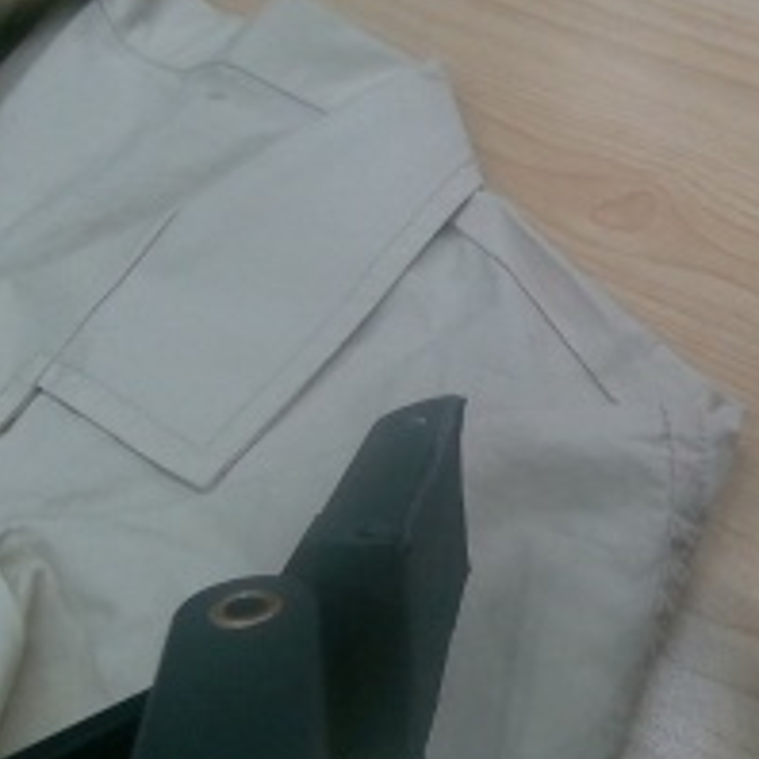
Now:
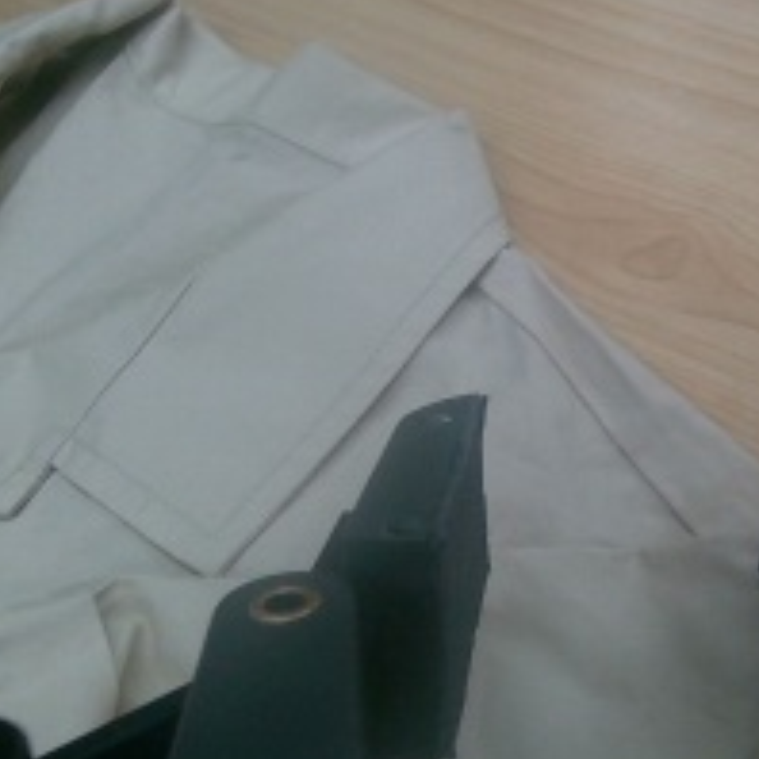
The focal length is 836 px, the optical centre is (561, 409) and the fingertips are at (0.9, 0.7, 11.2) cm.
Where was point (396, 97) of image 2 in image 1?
[370, 45]
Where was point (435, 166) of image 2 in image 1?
[410, 111]
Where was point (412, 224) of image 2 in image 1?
[389, 164]
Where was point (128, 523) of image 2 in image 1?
[118, 438]
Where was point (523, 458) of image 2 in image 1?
[496, 371]
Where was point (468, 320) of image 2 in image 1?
[445, 255]
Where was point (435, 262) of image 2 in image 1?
[411, 201]
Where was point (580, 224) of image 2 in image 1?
[551, 174]
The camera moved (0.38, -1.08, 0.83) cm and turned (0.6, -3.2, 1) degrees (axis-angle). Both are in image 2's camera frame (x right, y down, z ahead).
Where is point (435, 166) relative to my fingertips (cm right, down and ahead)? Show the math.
Same point in image 1: (410, 111)
Lens distortion: small
With the camera's turn undone = (410, 111) rotated by (-0.6, 3.2, -1) degrees = (453, 126)
Shift in y = 126 - 166 = -40 px
Pixels from centre = 126 - 409 = -283 px
Depth = (focal length * move down - pixels from centre * move ahead) / shift = (836 * (-1.08) - (-283) * 0.83) / (-40) = (-902.88 - (-234.89)) / (-40) = -667.99 / (-40) = 16.7 cm
Right of the camera = (x - centre x) * depth / focal length = (435 - 561) * 16.7 / 836 = -2.5 cm
Down from the camera = (y - centre y) * depth / focal length = (166 - 409) * 16.7 / 836 = -4.9 cm
Offset = (right, down, depth) - fingertips = (-2.5, -4.9, 16.7) - (0.9, 0.7, 11.2) = (-3.4, -5.6, 5.5) cm
Between the fingers? no
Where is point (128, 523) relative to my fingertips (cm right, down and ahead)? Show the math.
Same point in image 1: (118, 438)
Lens distortion: small
With the camera's turn undone = (118, 438) rotated by (-0.6, 3.2, -1) degrees = (177, 453)
Shift in y = 453 - 523 = -70 px
Pixels from centre = 453 - 409 = 44 px
Depth = (focal length * move down - pixels from centre * move ahead) / shift = (836 * (-1.08) - 44 * 0.83) / (-70) = (-902.88 - 36.52) / (-70) = -939.4 / (-70) = 13.4 cm
Right of the camera = (x - centre x) * depth / focal length = (128 - 561) * 13.4 / 836 = -6.9 cm
Down from the camera = (y - centre y) * depth / focal length = (523 - 409) * 13.4 / 836 = 1.8 cm
Offset = (right, down, depth) - fingertips = (-6.9, 1.8, 13.4) - (0.9, 0.7, 11.2) = (-7.8, 1.1, 2.2) cm
Between the fingers? no
